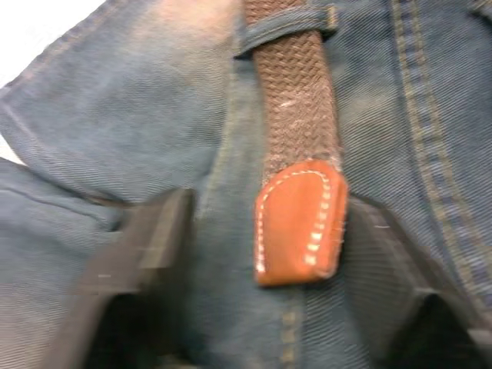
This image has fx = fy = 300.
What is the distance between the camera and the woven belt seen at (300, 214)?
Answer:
8.5 centimetres
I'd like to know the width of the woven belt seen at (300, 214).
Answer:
2.5 centimetres
